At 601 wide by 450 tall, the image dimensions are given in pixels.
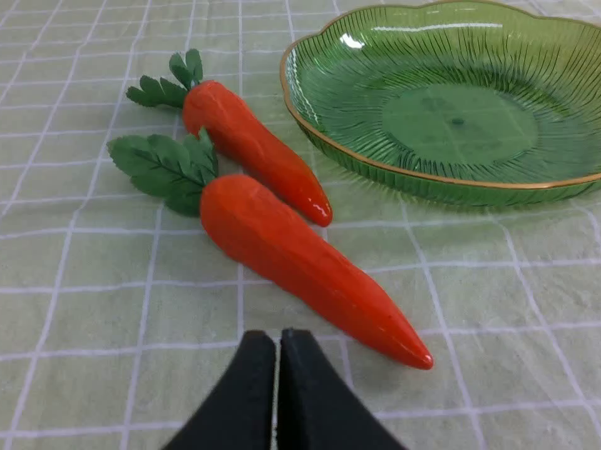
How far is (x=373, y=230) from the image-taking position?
12.53 inches

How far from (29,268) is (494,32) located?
0.37m

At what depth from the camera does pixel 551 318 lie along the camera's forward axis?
0.28m

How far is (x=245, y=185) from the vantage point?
287 millimetres

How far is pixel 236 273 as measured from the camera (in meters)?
0.29

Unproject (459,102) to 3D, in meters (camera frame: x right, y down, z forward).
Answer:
(0.115, -0.089, 0.423)

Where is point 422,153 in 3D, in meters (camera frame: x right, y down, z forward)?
(0.079, -0.047, 0.375)

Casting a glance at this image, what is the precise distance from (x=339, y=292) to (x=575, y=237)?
14.5cm

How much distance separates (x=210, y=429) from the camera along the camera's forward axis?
7.7 cm

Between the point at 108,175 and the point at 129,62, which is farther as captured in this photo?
the point at 129,62

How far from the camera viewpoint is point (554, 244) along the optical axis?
31.0 centimetres

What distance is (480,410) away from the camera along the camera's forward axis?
9.38 inches

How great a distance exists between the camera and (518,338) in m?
0.27

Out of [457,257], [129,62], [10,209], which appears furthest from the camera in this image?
[129,62]

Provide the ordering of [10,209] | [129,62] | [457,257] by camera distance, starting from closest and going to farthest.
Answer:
[457,257] < [10,209] < [129,62]

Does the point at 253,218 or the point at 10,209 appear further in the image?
the point at 10,209

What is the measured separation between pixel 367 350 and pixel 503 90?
0.864ft

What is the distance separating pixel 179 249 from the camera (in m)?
0.31

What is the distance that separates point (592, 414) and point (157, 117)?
327 millimetres

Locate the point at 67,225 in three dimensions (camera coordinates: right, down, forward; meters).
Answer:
(-0.135, 0.001, 0.320)

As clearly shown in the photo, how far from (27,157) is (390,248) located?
0.25m

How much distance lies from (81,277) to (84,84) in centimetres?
22.5

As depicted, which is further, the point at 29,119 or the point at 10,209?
the point at 29,119
